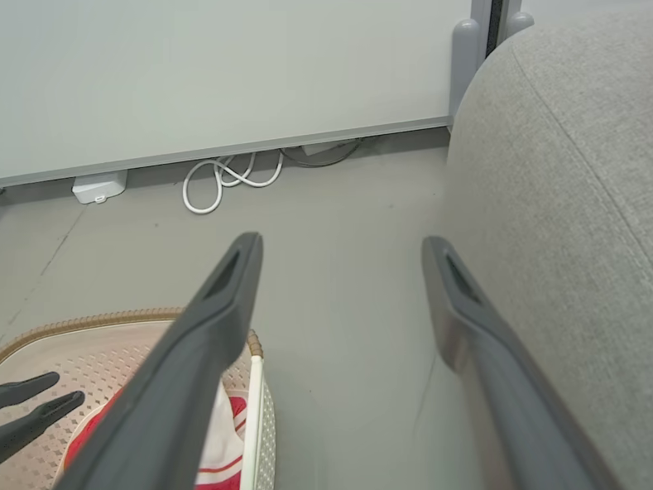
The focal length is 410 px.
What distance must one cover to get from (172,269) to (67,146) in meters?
0.32

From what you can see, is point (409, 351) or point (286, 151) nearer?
point (409, 351)

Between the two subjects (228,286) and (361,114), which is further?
(361,114)

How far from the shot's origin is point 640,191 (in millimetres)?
179

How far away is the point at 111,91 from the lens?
66.2 centimetres

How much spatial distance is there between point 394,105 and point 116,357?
0.56 meters

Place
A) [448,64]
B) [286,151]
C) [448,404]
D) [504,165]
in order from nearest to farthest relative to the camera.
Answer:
[504,165] → [448,404] → [448,64] → [286,151]

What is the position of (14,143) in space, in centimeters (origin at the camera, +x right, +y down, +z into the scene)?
(-57.1, -18.6, 73.6)

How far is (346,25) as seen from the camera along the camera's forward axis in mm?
586

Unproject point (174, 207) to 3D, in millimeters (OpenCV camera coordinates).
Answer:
(-290, -73, 777)

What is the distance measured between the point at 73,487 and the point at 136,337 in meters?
0.42

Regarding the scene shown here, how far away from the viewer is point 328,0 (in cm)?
56.0

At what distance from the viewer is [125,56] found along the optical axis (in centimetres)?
61.8

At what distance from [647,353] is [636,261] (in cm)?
4.0

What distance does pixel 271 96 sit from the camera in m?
0.67

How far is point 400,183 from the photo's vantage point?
28.49 inches

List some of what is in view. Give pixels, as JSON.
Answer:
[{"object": "coiled white cable", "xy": [224, 175]}]

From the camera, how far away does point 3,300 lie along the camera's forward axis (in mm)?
684
